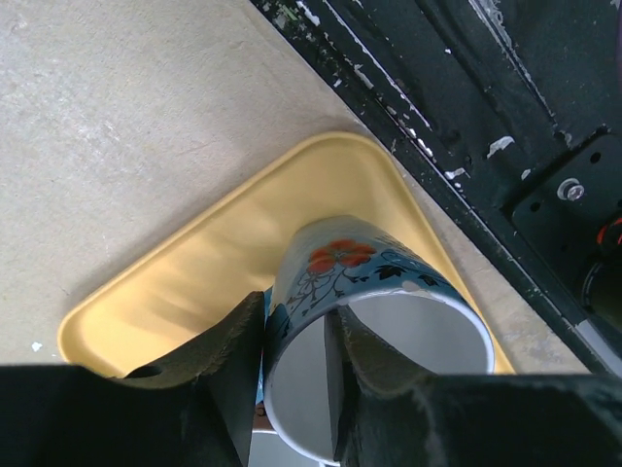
Query: Is point (x=462, y=27) in front of point (x=137, y=250), as seen from the camera?
Result: Yes.
Query: Checking: how far is point (x=435, y=29) from point (x=501, y=149)?
Result: The Euclidean distance from point (x=435, y=29) to point (x=501, y=149) measures 7.5 centimetres.
Query: How far back from the lens is point (x=501, y=149)?
Result: Seen from the camera, point (x=501, y=149) lies at a depth of 20.9 centimetres.
Query: Any idea how far point (x=125, y=298) is from point (x=148, y=166)?
Result: A straight line from point (x=125, y=298) to point (x=148, y=166) would be 8.1 centimetres long.
Query: Judging from the image, how far is point (x=34, y=313) from point (x=137, y=250)?
Result: The actual distance between point (x=34, y=313) and point (x=137, y=250) is close to 7.6 centimetres.
Query: distance from camera to point (x=125, y=298)?
Result: The distance between the camera and point (x=125, y=298) comes out to 22.0 centimetres.
Query: distance camera point (x=435, y=29)
Result: The distance between the lens and point (x=435, y=29) is 17.8 centimetres.
Query: Work out how far point (x=34, y=313) is from the camera's viewpoint.
Result: Relative to the camera, point (x=34, y=313) sits at a depth of 21.9 centimetres.
